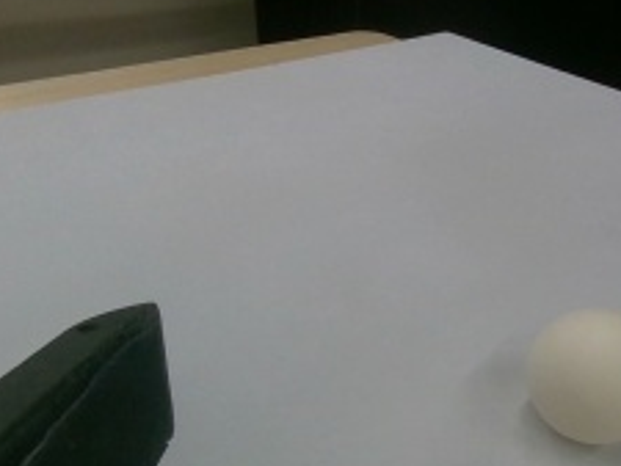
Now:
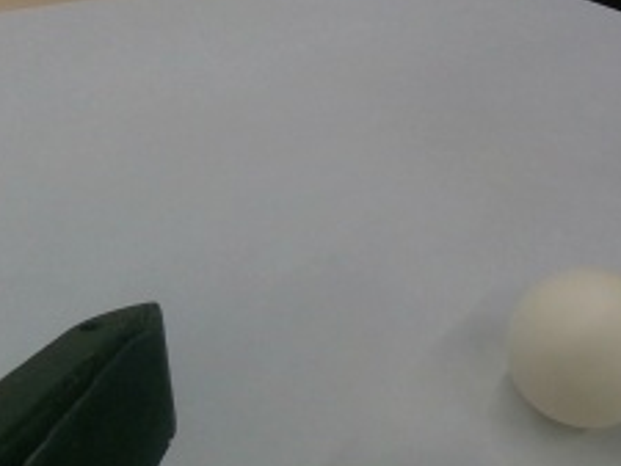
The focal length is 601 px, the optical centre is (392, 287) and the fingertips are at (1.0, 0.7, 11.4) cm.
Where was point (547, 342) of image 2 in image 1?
[561, 367]
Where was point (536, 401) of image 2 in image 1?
[553, 421]
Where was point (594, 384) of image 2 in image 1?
[602, 402]
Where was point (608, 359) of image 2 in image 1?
[613, 381]
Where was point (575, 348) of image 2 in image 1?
[585, 372]
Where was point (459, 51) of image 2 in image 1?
[478, 128]
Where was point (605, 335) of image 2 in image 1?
[610, 360]
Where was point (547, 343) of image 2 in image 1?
[561, 368]
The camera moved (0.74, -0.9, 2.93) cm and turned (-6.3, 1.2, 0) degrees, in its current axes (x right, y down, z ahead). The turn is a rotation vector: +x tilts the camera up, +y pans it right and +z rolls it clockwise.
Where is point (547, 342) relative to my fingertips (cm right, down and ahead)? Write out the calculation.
In image 1: (561, 367)
Lens distortion: small
With the camera's turn undone = (561, 367) rotated by (6.3, -1.2, 0) degrees = (546, 300)
Shift in y = 300 - 342 = -42 px
Pixels from centre = 300 - 287 = 13 px
Depth = (focal length · move down - pixels from centre · move ahead) / shift = (601 · (-0.9) - 13 · 2.93) / (-42) = (-540.9 - 38.09) / (-42) = -578.99 / (-42) = 13.8 cm
Right of the camera = (x - centre x) · depth / focal length = (547 - 392) · 13.8 / 601 = 3.6 cm
Down from the camera = (y - centre y) · depth / focal length = (342 - 287) · 13.8 / 601 = 1.3 cm
Offset = (right, down, depth) - fingertips = (3.6, 1.3, 13.8) - (1.0, 0.7, 11.4) = (2.6, 0.6, 2.4) cm
Is that point where the fingertips would close? no
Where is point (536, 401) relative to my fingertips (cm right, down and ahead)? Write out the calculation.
In image 1: (553, 421)
Lens distortion: small
With the camera's turn undone = (553, 421) rotated by (6.3, -1.2, 0) degrees = (537, 353)
Shift in y = 353 - 401 = -48 px
Pixels from centre = 353 - 287 = 66 px
Depth = (focal length · move down - pixels from centre · move ahead) / shift = (601 · (-0.9) - 66 · 2.93) / (-48) = (-540.9 - 193.38) / (-48) = -734.28 / (-48) = 15.3 cm
Right of the camera = (x - centre x) · depth / focal length = (536 - 392) · 15.3 / 601 = 3.7 cm
Down from the camera = (y - centre y) · depth / focal length = (401 - 287) · 15.3 / 601 = 2.9 cm
Offset = (right, down, depth) - fingertips = (3.7, 2.9, 15.3) - (1.0, 0.7, 11.4) = (2.7, 2.2, 3.9) cm
Is that point where the fingertips would close? no
